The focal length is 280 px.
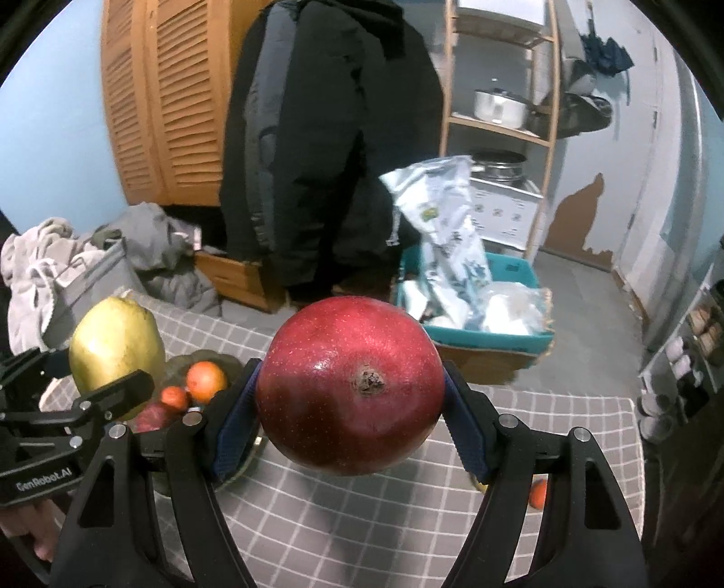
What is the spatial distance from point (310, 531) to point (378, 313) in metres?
0.310

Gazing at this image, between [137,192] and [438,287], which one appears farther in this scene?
[137,192]

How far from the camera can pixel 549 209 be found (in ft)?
2.800

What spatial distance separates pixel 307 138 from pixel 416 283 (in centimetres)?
39.5

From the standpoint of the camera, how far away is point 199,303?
3.072ft

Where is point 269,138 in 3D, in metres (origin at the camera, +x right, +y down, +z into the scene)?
(-0.167, -0.322, 0.502)

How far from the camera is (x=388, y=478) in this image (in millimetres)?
295

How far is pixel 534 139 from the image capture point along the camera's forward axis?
50.9 centimetres

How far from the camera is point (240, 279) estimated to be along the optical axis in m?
0.928

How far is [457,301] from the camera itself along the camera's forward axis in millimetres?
560

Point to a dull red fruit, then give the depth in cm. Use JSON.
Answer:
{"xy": [154, 416], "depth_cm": 29.2}

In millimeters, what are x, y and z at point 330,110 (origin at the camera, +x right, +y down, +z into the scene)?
(-38, -349, 452)

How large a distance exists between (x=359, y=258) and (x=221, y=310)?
66.1 cm

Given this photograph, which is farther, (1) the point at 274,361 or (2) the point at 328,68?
(2) the point at 328,68

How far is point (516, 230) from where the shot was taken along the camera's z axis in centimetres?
63.8

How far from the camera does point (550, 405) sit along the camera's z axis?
0.330 meters

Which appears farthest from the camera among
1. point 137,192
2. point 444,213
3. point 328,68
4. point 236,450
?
point 137,192

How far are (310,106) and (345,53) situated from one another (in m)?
0.143
